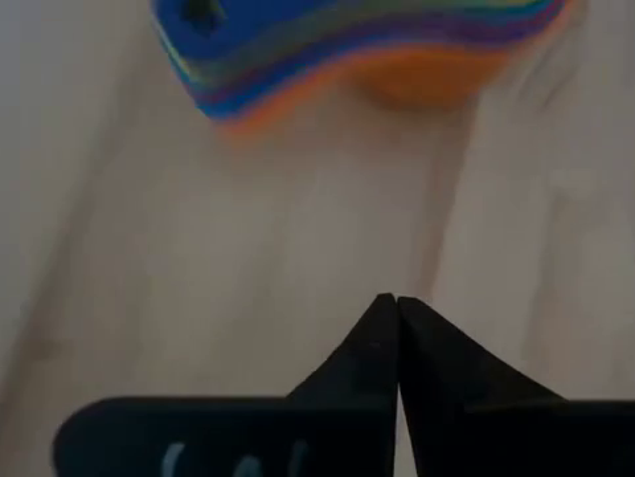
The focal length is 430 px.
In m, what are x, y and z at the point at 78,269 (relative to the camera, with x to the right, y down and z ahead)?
(-0.082, 0.011, 0.157)

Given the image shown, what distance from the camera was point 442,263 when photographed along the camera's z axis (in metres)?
0.178

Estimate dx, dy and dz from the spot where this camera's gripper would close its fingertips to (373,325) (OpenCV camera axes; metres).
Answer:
(-0.010, -0.003, -0.024)

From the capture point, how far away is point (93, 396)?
0.500 feet

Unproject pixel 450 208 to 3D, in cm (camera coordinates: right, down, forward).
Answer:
(5.8, -1.3, 18.1)

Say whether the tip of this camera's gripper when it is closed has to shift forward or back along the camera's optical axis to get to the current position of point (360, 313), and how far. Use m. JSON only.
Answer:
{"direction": "forward", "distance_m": 0.062}

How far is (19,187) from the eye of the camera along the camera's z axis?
0.158 meters

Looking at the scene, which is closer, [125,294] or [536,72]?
[125,294]

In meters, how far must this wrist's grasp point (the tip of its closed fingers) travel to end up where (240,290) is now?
0.075

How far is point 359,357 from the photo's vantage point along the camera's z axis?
70 millimetres

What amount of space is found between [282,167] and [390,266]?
5.9 cm

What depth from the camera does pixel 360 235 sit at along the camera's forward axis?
0.174 meters

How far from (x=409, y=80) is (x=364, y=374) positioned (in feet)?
0.443

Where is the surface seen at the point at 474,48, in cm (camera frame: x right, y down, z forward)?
(5.6, -6.7, 14.7)

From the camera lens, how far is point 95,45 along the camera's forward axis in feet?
0.552

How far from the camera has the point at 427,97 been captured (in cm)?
18.3

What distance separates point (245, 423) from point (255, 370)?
13.1cm

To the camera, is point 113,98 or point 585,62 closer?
point 113,98

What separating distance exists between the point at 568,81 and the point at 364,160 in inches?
4.56

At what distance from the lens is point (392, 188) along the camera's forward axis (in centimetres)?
17.8

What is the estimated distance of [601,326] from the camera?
185mm

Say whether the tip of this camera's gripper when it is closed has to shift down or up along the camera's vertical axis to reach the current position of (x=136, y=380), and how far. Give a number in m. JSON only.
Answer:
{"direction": "down", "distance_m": 0.029}

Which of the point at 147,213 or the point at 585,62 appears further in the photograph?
the point at 585,62

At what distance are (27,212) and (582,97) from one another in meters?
0.243

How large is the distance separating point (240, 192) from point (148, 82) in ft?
0.176
